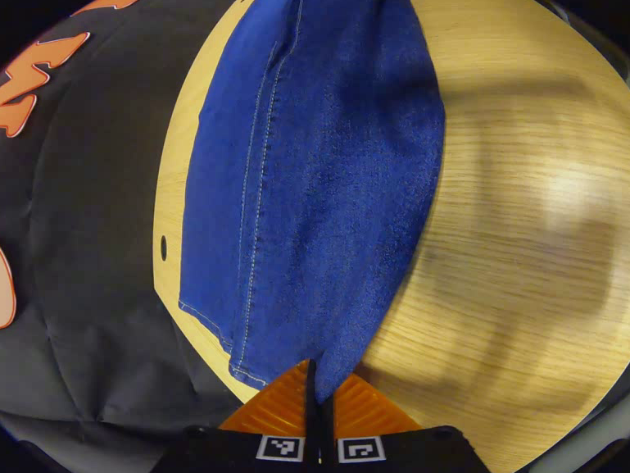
Measured from the camera, the closer of the point at (x=490, y=311) and the point at (x=414, y=283) is the point at (x=490, y=311).
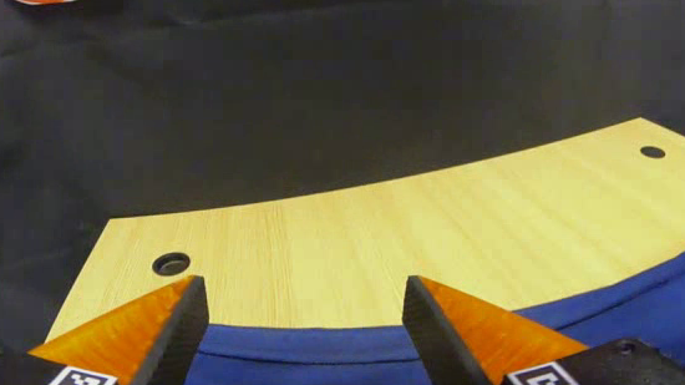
Measured from the camera, the closer of the point at (x=391, y=81) and the point at (x=527, y=278) is the point at (x=527, y=278).
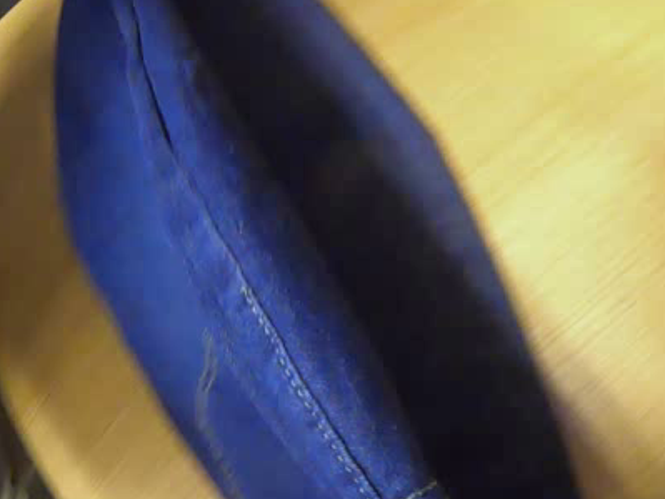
Measured from the camera, the closer of the point at (x=595, y=489) and the point at (x=162, y=349) is the point at (x=595, y=489).
